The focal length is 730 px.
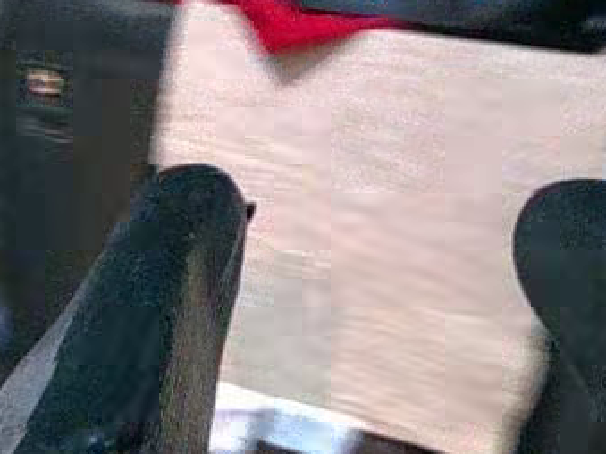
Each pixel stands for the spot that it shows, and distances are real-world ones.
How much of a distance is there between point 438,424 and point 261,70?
250 millimetres

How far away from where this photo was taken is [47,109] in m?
0.506

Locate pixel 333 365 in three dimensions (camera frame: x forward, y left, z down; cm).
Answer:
(47.9, -2.0, 8.9)

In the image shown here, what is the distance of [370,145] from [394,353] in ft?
0.437

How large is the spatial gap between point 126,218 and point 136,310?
20 mm

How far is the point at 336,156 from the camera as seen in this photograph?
43.7 cm

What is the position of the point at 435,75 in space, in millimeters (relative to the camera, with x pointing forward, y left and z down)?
(402, -75, -86)

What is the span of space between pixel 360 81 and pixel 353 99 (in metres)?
0.012

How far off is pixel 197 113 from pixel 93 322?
40.4cm

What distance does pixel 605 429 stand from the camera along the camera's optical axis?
0.288ft

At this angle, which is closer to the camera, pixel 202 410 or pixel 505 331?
pixel 202 410

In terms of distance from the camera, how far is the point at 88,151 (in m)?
0.508

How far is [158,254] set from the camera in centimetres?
7.5

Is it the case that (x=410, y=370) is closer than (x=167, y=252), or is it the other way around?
(x=167, y=252)

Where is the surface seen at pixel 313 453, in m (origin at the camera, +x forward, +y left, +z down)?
(0.512, -0.008, 0.154)

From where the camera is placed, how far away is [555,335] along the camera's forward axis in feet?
0.322

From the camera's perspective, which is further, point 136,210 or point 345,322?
point 345,322

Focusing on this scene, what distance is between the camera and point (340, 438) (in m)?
0.497

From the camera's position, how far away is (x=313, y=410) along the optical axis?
49.4cm

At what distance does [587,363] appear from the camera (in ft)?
0.295

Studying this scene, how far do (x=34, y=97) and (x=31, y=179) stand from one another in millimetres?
67
